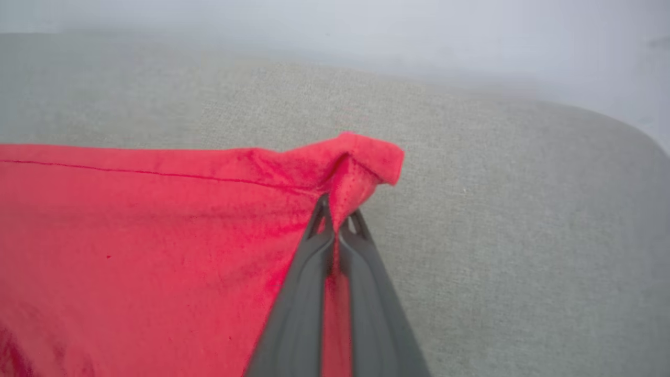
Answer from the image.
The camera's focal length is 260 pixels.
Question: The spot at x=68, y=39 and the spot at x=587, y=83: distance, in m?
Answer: Somewhere around 0.815 meters.

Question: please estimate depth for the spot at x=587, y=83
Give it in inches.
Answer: Maybe 15.6 inches.

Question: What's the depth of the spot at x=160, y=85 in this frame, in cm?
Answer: Roughly 30.3 centimeters.

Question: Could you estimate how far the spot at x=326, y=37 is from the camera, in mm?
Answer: The spot at x=326, y=37 sits about 433 millimeters away.

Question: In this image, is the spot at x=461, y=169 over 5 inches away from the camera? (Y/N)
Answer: Y.

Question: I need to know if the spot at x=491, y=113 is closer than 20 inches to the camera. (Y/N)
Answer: Y.

